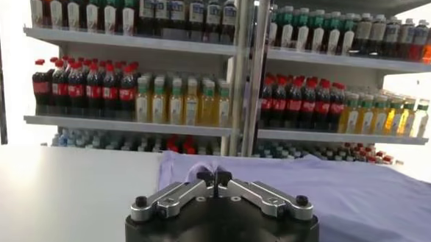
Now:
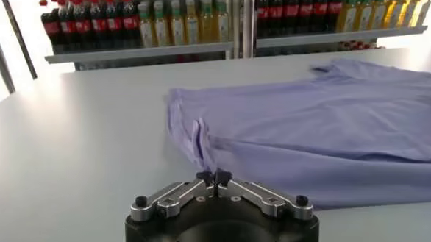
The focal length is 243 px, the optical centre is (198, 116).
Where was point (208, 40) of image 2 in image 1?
[206, 123]
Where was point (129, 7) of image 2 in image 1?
[129, 79]
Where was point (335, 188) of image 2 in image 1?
out of view
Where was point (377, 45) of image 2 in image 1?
[376, 149]
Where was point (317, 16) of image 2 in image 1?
[319, 114]
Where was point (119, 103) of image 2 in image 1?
[80, 209]
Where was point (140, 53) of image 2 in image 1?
[132, 127]
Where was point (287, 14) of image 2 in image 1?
[289, 108]
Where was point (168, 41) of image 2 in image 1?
[164, 119]
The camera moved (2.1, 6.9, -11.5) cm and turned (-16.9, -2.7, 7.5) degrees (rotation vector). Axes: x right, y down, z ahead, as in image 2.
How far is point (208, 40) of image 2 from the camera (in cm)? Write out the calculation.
In image 1: (206, 123)
Lens distortion: small
With the camera's turn undone = (206, 123) rotated by (16.9, 2.7, -7.5) degrees = (214, 48)
Parallax in y = 48 - 40 = 8 px, too small to triangulate
Depth ≈ 117.5 cm
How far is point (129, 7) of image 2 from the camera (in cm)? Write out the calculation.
In image 1: (129, 79)
Lens distortion: small
With the camera's turn undone = (129, 79) rotated by (16.9, 2.7, -7.5) degrees = (126, 11)
Parallax in y = 11 - 7 = 4 px, too small to triangulate
Depth ≈ 108.2 cm
